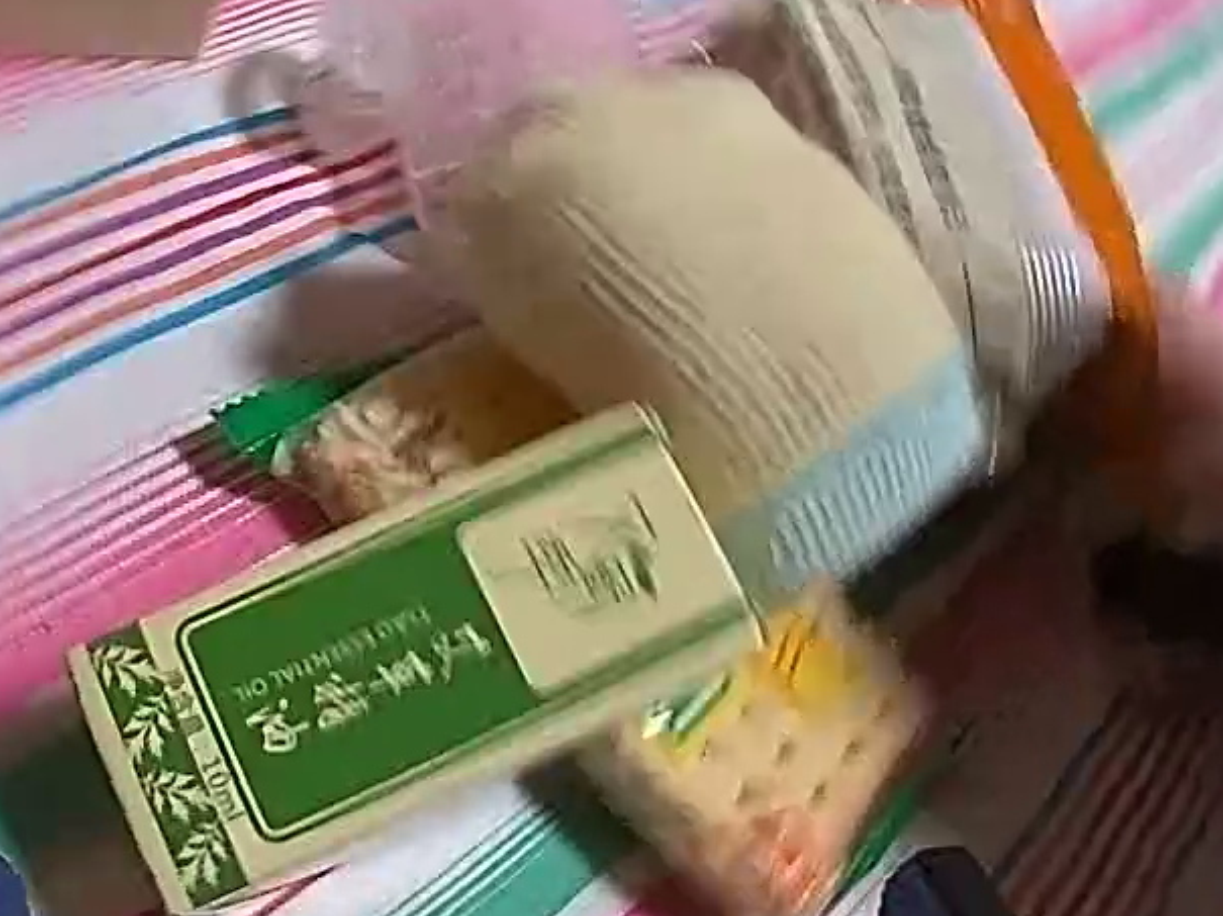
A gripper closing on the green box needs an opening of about 3.0 cm.
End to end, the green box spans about 7.0 cm.
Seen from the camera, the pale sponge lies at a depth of 14.9 cm.
